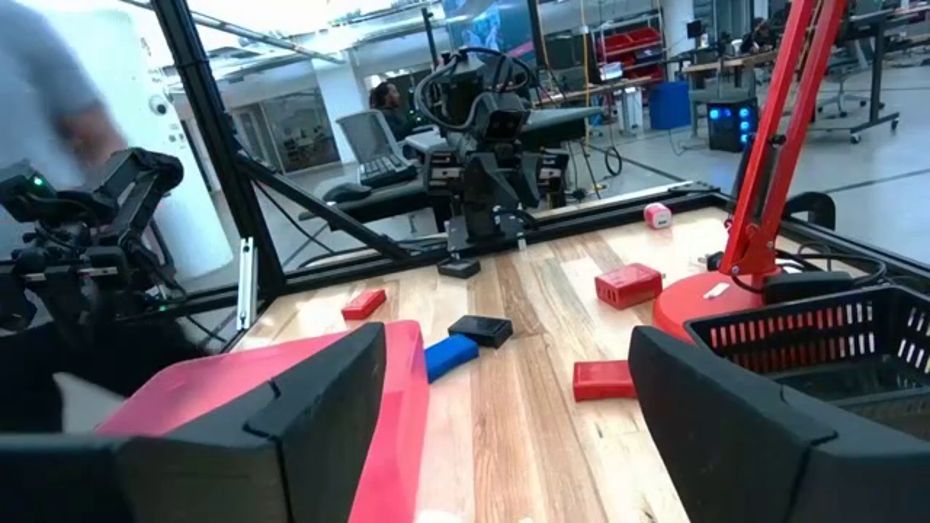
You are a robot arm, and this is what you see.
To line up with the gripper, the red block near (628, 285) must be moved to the left in this image.
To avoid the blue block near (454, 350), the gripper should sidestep right.
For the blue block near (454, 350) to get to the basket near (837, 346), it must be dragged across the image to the right.
